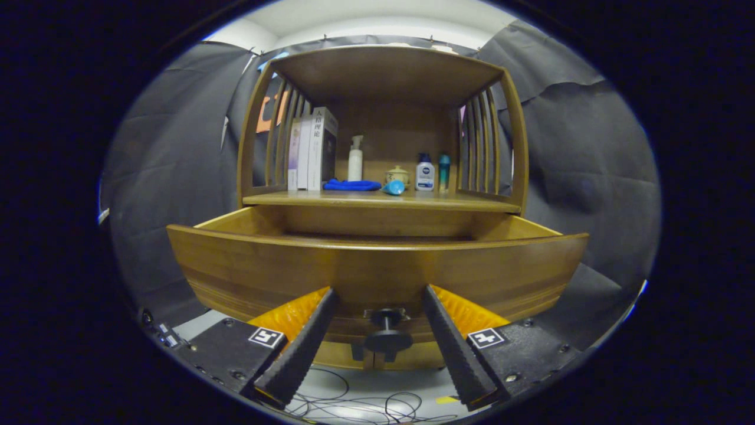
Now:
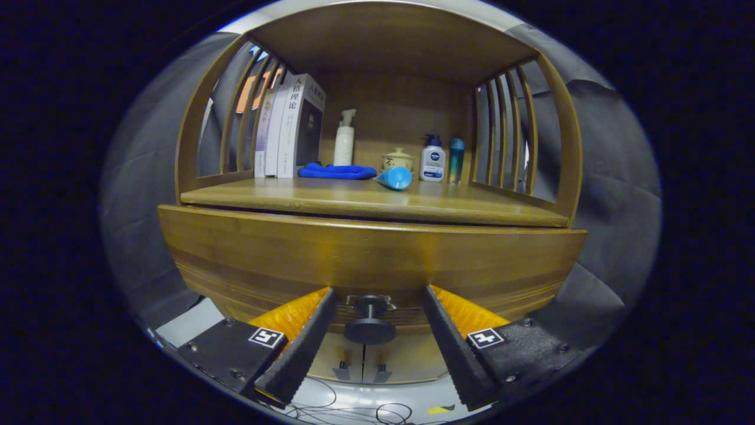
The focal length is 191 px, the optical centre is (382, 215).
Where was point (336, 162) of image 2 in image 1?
[350, 178]
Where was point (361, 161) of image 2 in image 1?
[369, 177]
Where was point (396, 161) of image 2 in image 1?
[395, 176]
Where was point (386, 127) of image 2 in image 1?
[388, 143]
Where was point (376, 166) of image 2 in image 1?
[381, 180]
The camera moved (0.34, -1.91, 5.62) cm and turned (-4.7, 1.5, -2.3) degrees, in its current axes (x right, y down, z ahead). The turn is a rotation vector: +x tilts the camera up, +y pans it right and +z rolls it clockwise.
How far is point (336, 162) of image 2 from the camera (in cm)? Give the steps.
In image 1: (350, 178)
Lens distortion: too large to triangulate
Depth ≈ 50.1 cm
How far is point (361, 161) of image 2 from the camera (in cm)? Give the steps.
In image 1: (369, 177)
Lens distortion: too large to triangulate
Depth ≈ 54.7 cm
